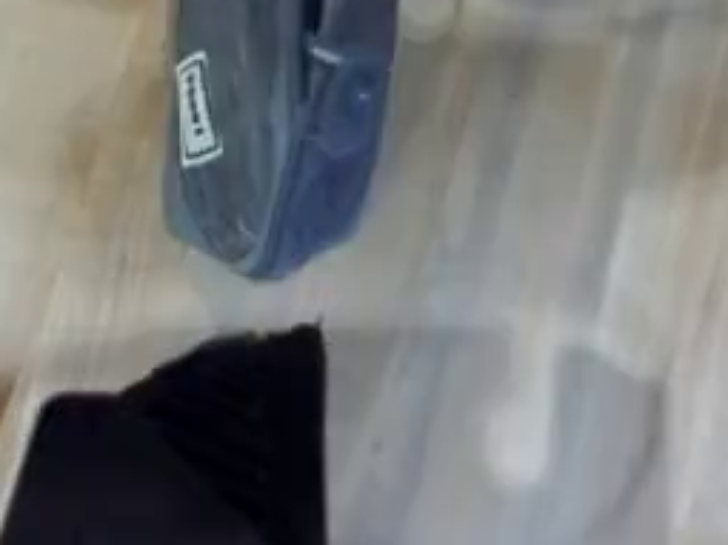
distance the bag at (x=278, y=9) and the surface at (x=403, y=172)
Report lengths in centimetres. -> 11.0 centimetres.
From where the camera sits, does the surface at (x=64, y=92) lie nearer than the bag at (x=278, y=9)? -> No.
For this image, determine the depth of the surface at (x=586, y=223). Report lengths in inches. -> 16.4 inches.
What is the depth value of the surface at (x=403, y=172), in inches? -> 16.2 inches.
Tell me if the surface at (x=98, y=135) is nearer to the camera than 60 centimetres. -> Yes.
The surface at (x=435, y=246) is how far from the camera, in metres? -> 0.410 metres.
